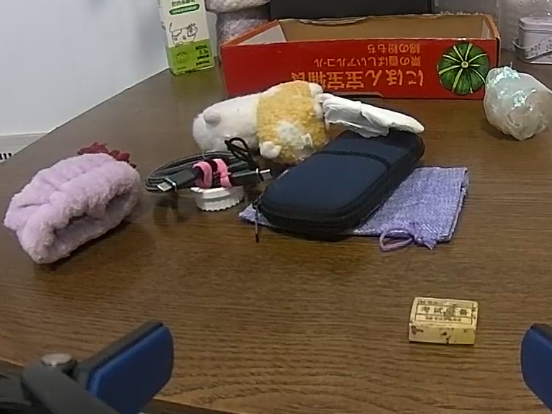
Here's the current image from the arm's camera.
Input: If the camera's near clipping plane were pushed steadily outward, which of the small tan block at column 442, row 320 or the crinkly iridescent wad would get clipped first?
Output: The small tan block
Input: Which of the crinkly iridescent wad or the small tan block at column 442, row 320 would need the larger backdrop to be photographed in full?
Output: The crinkly iridescent wad
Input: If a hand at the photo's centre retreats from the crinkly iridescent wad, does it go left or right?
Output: Left
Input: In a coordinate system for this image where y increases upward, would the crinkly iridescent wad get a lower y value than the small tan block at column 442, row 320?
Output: No
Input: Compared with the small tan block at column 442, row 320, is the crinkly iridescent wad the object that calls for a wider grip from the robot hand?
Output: Yes
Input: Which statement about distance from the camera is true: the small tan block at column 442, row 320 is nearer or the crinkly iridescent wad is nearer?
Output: The small tan block is nearer
